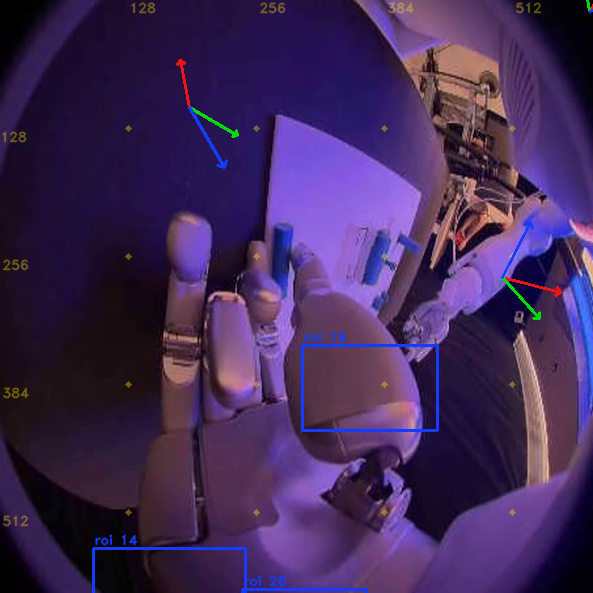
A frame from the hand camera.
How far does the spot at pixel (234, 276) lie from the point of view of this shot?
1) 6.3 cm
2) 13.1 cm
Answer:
2)
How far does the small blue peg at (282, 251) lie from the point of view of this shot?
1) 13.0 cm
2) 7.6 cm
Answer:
1)
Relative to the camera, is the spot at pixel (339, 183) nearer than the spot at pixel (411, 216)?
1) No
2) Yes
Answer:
2)
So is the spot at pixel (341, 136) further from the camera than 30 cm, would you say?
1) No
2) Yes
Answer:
1)
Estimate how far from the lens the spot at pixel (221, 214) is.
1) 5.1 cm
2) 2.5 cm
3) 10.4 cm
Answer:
3)
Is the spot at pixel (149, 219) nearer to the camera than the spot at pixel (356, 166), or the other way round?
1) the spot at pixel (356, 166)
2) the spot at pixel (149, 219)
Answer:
2)
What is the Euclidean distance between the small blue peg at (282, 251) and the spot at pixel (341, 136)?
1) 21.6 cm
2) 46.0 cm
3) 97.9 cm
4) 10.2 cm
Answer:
4)
